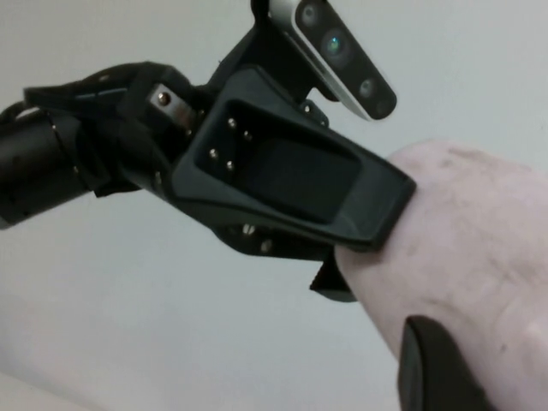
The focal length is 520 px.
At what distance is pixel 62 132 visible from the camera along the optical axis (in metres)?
0.28

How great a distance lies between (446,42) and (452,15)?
0.03 meters

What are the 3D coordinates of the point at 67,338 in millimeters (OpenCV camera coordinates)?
(-397, 236, 1013)

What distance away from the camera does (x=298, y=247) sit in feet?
0.74

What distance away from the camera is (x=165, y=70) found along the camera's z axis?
0.18 m

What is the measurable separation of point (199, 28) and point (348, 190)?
65.7 cm

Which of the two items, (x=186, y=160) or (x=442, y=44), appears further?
(x=442, y=44)

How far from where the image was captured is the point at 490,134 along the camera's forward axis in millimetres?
658

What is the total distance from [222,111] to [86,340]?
0.92 meters

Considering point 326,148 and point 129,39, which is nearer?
point 326,148

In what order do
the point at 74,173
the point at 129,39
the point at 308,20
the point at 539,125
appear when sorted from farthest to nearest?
the point at 129,39 → the point at 539,125 → the point at 74,173 → the point at 308,20

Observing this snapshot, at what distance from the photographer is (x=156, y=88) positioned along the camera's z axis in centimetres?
17.7

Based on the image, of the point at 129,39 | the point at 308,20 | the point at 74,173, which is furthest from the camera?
the point at 129,39

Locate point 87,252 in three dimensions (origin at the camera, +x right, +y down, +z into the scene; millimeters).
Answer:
(-331, 64, 935)

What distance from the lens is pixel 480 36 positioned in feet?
2.12

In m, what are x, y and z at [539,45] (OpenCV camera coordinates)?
(0.314, -0.201, 0.614)

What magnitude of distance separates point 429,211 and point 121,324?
2.847ft

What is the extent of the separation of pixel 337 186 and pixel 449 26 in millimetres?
599

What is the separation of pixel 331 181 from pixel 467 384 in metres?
0.08

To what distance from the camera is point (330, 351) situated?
721mm

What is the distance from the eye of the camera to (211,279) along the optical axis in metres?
0.81

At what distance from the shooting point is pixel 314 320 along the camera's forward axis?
72.5cm
